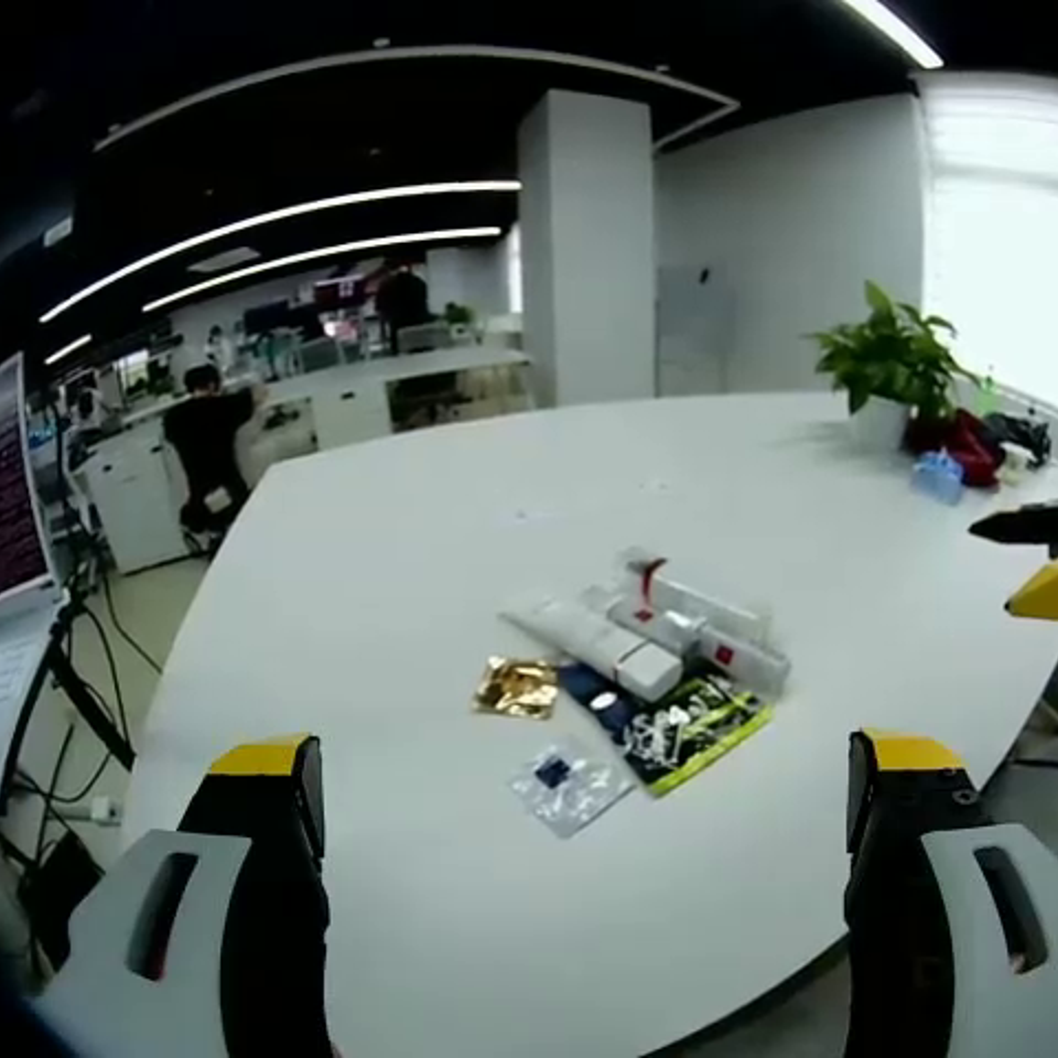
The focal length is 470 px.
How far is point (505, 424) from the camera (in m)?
1.086
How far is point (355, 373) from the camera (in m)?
2.524
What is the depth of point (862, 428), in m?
0.887
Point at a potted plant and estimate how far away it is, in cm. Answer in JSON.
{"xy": [889, 358], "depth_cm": 79.3}
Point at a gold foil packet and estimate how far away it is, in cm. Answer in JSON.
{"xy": [516, 688], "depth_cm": 36.1}
